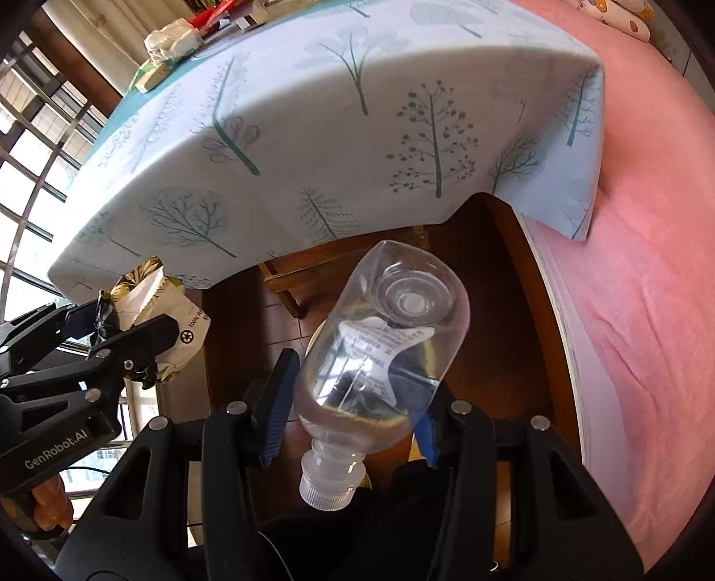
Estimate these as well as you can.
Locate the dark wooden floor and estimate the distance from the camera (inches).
(500, 277), 27.7 inches
